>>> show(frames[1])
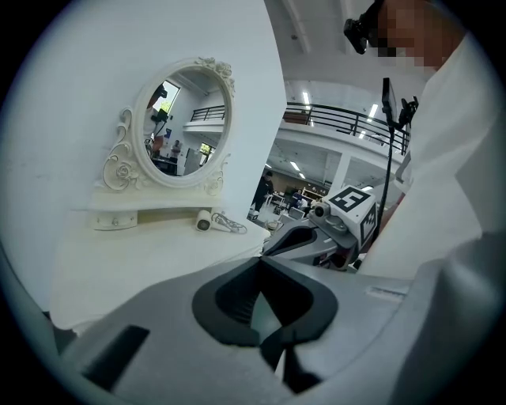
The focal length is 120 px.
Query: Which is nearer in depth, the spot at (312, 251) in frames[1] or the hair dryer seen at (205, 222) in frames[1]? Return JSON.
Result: {"result": "spot at (312, 251) in frames[1]"}
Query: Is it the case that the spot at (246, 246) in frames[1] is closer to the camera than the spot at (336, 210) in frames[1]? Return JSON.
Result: {"result": false}
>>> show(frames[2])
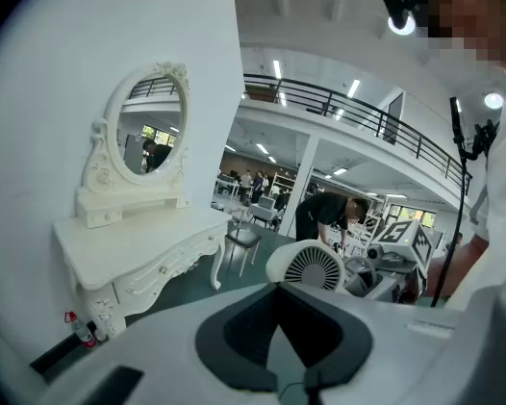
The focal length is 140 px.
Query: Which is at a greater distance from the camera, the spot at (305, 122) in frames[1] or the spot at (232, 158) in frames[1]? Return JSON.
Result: {"result": "spot at (305, 122) in frames[1]"}
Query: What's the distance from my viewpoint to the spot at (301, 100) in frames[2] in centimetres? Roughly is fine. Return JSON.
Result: {"result_cm": 325}
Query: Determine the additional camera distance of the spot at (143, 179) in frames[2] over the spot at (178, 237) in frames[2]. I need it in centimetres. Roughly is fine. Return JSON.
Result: {"result_cm": 11}
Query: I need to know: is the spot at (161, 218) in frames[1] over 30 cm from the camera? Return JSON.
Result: {"result": true}
